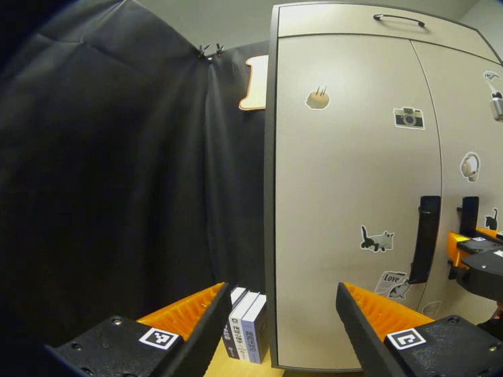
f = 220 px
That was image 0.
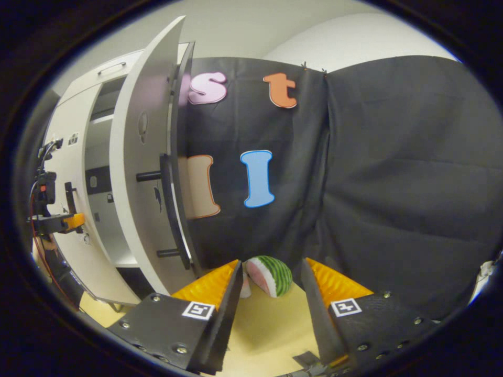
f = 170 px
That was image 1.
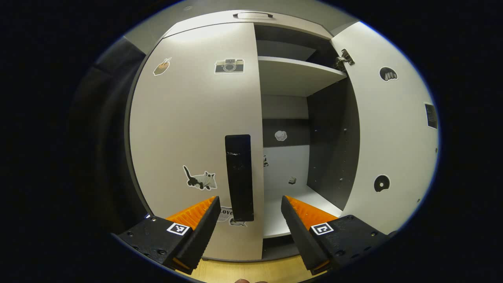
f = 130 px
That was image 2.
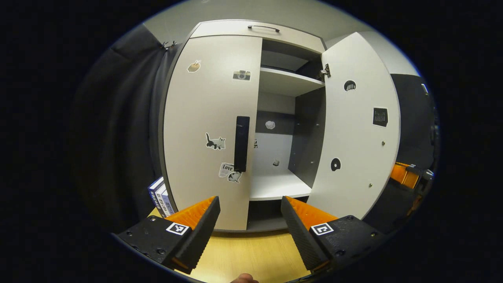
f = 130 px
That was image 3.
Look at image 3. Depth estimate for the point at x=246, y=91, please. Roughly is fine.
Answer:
0.29 m
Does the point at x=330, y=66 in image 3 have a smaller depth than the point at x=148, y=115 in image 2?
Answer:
no
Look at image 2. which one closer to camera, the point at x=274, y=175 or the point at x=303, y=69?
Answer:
the point at x=303, y=69
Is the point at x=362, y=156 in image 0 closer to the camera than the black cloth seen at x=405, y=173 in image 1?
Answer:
yes
